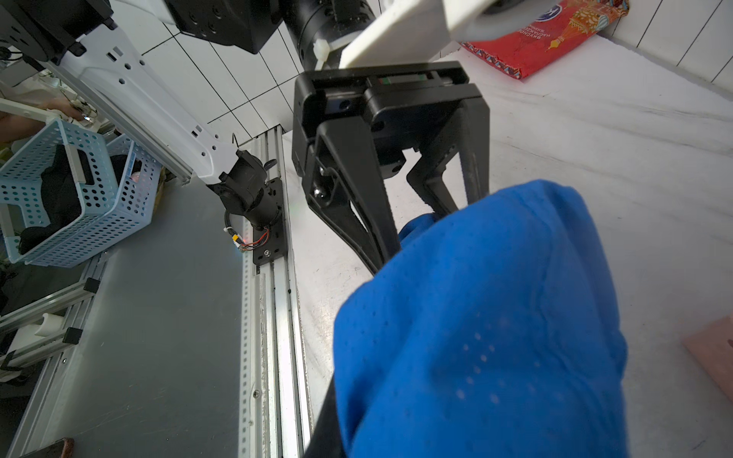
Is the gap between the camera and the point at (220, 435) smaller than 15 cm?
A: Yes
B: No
B

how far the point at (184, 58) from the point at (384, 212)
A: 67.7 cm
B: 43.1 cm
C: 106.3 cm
A

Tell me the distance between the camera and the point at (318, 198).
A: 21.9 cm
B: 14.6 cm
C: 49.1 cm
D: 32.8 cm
B

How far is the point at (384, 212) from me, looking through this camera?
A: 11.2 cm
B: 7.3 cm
A

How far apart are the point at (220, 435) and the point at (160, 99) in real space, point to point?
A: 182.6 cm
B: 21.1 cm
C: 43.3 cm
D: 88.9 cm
C

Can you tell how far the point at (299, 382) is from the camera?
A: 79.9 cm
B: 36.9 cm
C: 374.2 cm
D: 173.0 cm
B

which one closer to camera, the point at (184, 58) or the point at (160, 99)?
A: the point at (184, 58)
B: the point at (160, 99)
B

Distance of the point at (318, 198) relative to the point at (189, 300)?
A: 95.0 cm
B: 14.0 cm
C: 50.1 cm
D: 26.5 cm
C

